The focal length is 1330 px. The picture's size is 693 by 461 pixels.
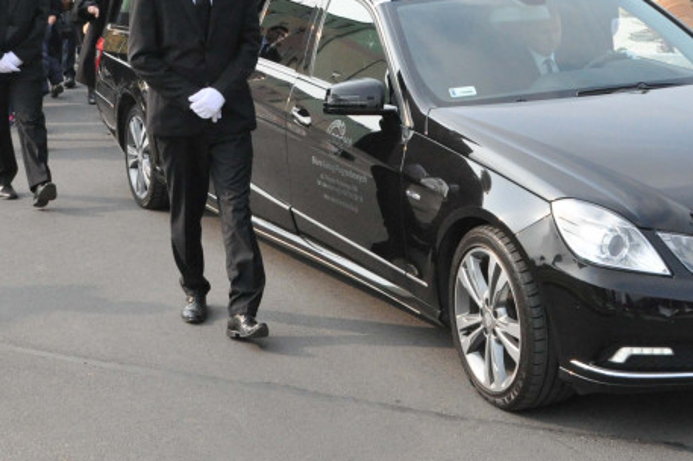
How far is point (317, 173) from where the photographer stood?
6.40m

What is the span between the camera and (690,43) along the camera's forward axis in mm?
6416

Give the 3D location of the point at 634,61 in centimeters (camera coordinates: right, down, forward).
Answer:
(134, -79, 613)

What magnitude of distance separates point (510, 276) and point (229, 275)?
5.57 ft

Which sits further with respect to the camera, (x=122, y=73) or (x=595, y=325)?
(x=122, y=73)

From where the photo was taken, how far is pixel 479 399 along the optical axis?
542 cm

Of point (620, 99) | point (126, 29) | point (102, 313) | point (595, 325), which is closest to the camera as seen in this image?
point (595, 325)

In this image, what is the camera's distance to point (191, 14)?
609cm

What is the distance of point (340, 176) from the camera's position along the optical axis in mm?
6181

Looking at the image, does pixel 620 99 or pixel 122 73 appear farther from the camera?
pixel 122 73

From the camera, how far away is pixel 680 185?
4.81m

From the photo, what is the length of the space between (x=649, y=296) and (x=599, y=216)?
34 centimetres

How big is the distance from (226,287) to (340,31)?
5.21ft

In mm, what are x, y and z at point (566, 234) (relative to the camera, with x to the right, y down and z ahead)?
(795, 13, 4810)

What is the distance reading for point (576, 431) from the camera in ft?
16.6

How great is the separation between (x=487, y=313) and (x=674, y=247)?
876 mm

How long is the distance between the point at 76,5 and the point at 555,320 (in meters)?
9.74

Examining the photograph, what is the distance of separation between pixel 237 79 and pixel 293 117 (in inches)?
21.0

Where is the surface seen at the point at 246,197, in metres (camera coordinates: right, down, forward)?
(-0.46, -0.15, 6.25)

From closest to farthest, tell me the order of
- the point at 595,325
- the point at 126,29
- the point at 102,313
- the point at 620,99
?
the point at 595,325, the point at 620,99, the point at 102,313, the point at 126,29

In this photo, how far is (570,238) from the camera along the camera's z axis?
4799 mm

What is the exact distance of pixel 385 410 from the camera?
537cm

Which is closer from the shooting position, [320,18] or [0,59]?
[320,18]
